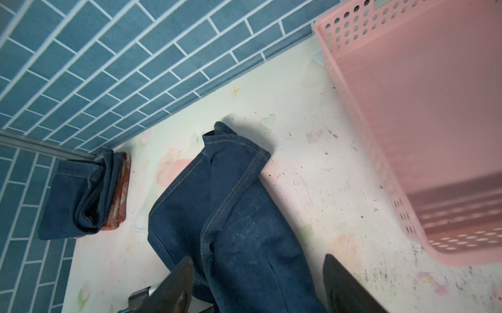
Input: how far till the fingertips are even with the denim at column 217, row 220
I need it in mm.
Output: 190 millimeters
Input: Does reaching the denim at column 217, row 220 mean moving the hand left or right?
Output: Left
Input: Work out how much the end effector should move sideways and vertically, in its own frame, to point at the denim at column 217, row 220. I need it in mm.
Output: Left 68 millimeters, down 150 millimeters
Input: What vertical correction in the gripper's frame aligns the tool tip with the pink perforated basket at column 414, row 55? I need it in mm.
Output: Up 106 millimeters
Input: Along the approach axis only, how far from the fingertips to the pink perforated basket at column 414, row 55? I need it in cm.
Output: 26.3 centimeters
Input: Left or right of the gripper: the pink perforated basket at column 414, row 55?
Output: Right
